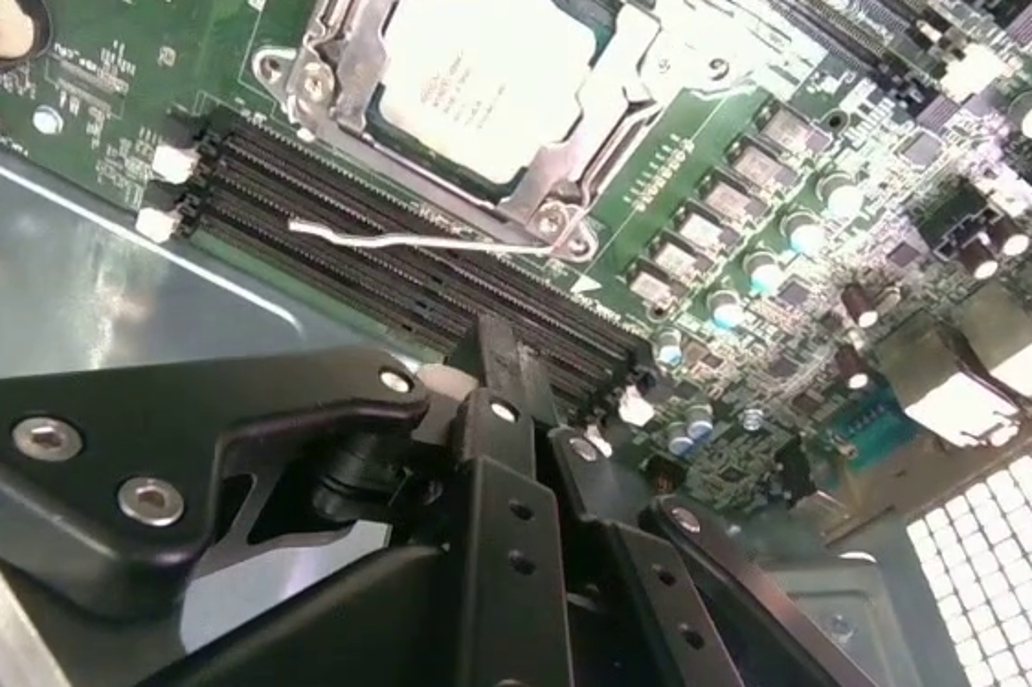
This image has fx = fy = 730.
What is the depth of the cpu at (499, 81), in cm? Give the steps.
Physical size ≈ 4.9 cm
Edge pixels: (397, 13), (568, 127)
Size in pixels = √((568 − 397)² + (127 − 13)²) = 206 px
Distance from the camera = focal length × physical size ÷ size in pixels = 730 × 4.9 ÷ 206 = 17.4 cm
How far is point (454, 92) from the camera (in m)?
0.176
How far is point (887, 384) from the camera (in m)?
0.220
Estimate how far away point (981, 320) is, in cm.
19.2
